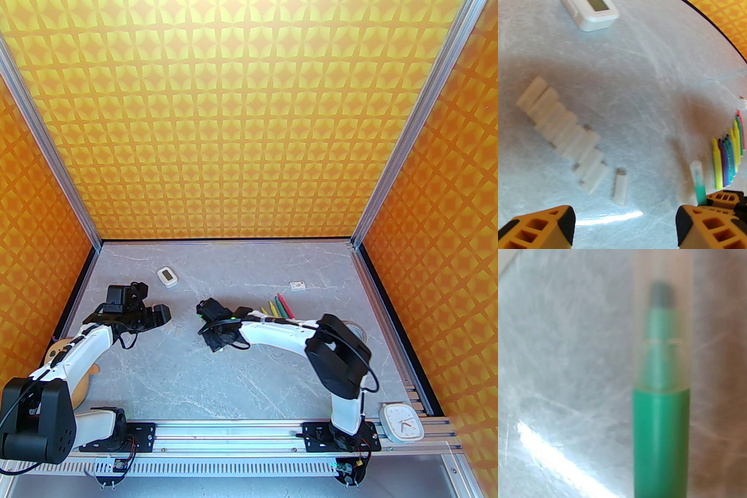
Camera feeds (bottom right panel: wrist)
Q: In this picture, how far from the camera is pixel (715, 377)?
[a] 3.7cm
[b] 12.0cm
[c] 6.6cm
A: b
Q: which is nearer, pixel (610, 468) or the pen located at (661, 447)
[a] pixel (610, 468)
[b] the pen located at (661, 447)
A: b
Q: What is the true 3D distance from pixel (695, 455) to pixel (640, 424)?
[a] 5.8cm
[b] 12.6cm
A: a
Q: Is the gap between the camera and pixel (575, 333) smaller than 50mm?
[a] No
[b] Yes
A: a
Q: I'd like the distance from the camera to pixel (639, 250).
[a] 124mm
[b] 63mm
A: a
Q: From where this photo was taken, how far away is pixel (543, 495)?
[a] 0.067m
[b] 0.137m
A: b
